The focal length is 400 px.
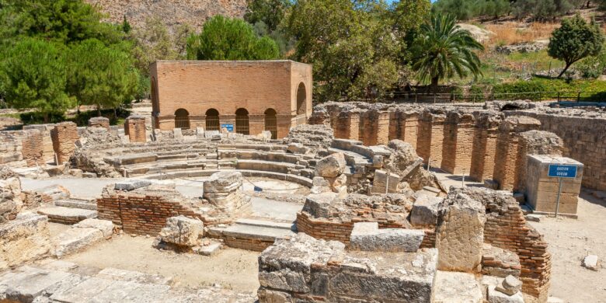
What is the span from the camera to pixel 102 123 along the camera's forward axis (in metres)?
19.2

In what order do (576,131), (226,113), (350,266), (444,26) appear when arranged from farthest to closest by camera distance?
(444,26) → (226,113) → (576,131) → (350,266)

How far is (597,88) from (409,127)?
21799 millimetres

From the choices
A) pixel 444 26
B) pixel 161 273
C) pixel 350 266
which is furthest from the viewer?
pixel 444 26

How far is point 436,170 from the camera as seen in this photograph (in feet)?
58.4

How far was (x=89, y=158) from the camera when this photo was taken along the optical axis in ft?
44.4

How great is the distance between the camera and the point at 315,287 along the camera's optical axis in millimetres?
3822

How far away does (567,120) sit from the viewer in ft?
49.7

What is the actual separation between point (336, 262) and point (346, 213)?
3.12 meters

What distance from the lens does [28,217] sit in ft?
21.4

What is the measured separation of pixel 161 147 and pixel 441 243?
503 inches

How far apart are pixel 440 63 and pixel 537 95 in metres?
7.76

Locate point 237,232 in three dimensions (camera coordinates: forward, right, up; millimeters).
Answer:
(7676, -1259, -1558)

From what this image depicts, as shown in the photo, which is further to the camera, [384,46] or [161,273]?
[384,46]

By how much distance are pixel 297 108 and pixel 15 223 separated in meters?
23.0

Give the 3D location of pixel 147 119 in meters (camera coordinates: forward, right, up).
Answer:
(31.20, -12.15, 2.51)

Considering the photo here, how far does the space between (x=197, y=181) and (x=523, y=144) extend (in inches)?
420

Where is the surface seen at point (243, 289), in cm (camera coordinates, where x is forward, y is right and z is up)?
(618, -92, -213)

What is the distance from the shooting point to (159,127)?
24125 mm

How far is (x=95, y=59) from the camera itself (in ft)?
94.1

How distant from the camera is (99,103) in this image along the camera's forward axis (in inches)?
1155

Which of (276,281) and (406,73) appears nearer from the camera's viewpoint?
(276,281)

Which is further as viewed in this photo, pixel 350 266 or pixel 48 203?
pixel 48 203
